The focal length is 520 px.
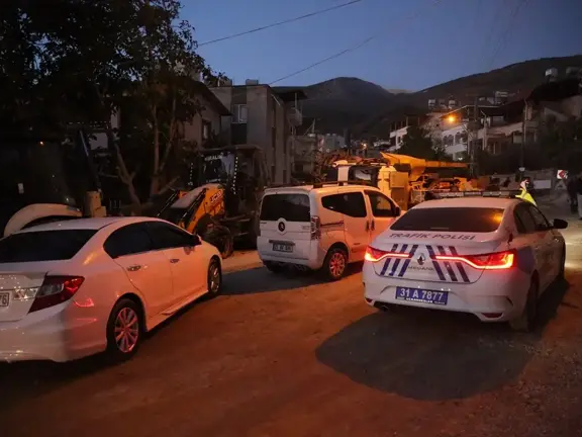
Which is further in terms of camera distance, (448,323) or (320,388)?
(448,323)

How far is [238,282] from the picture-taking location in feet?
30.8

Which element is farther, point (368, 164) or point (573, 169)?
point (573, 169)

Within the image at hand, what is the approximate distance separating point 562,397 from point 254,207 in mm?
9825

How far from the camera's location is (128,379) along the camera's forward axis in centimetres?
494

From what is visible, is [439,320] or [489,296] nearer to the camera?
[489,296]

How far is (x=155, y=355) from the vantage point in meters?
5.62

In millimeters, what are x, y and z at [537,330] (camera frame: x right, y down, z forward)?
(2884, 1309, 6014)

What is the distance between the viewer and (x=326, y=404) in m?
4.27

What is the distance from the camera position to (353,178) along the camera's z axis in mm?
19372

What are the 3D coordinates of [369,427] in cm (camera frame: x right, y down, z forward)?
(59, 156, 385)

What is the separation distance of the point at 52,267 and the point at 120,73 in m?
9.90

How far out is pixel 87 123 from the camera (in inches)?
525

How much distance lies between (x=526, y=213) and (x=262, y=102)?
2303 centimetres

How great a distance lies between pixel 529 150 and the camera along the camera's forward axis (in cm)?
4738

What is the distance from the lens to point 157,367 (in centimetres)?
524

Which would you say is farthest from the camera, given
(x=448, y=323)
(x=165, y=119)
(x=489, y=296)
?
(x=165, y=119)

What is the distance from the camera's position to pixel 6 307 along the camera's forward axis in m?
4.74

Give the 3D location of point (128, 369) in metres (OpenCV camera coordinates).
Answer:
(-1.63, 1.51, 5.21)

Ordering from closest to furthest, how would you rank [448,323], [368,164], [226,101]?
[448,323]
[368,164]
[226,101]

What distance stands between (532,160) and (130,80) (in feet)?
138

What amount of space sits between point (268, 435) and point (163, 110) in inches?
541

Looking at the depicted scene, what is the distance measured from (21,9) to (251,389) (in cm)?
1152
